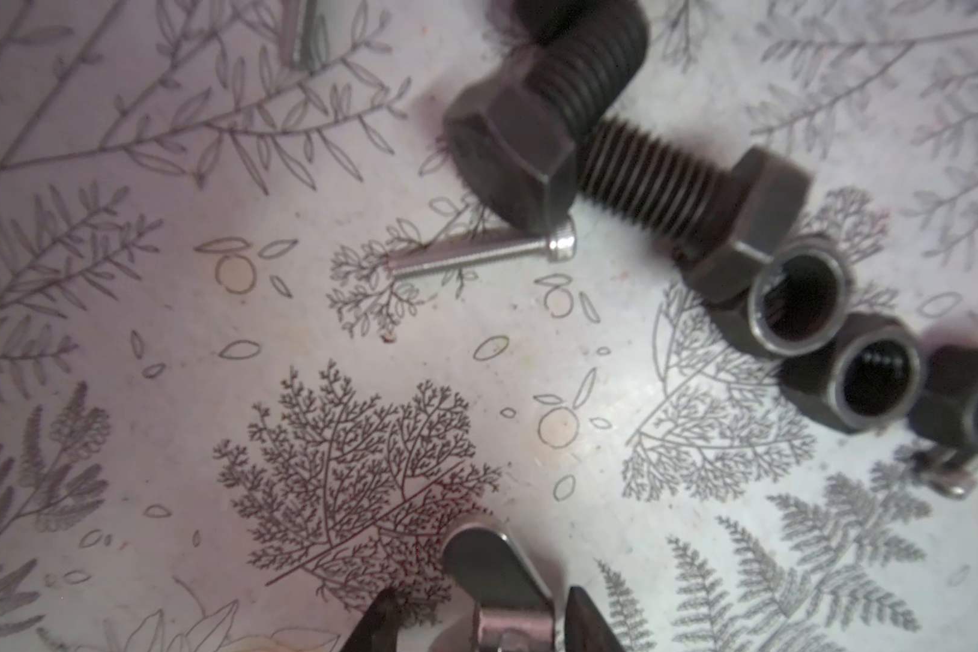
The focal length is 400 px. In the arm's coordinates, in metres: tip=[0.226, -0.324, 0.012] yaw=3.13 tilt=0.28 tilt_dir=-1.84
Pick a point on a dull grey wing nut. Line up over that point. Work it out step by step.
Dull grey wing nut: pixel (504, 636)
Spot straight below the gripper: (488, 600)
Offset right in the picture ≈ 0.002 m
Offset up in the picture ≈ 0.000 m
Picture right, in the arm's axes = (cos(yaw), sin(yaw)) = (cos(3.13), sin(3.13)) = (-1.000, 0.012)
Picture up, in the arm's axes = (-sin(yaw), cos(yaw)) = (-0.012, -1.000)
Move = offset right × picture right + offset up × picture up = 0.002 × (-1.000, 0.012) + 0.000 × (-0.012, -1.000) = (-0.002, 0.000) m
New position = tip + move = (0.226, -0.324) + (-0.002, 0.000) = (0.224, -0.324) m
Length of the move = √((-0.002)² + 0.000²) = 0.002 m
Lined up already (within 0.02 m)? 0.002 < 0.02, so yes
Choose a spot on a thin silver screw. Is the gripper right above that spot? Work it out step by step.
Thin silver screw: pixel (485, 253)
Spot straight below the gripper: (488, 600)
Offset right in the picture ≈ -0.001 m
Offset up in the picture ≈ 0.074 m
Picture right, in the arm's axes = (cos(yaw), sin(yaw)) = (cos(3.13), sin(3.13)) = (-1.000, 0.012)
Picture up, in the arm's axes = (-sin(yaw), cos(yaw)) = (-0.012, -1.000)
Move = offset right × picture right + offset up × picture up = -0.001 × (-1.000, 0.012) + 0.074 × (-0.012, -1.000) = (0.000, -0.074) m
New position = tip + move = (0.226, -0.324) + (0.000, -0.074) = (0.226, -0.398) m
Length of the move = √(0.000² + (-0.074)²) = 0.074 m
Lined up (within 0.02 m)? 0.074 ≥ 0.02, so no
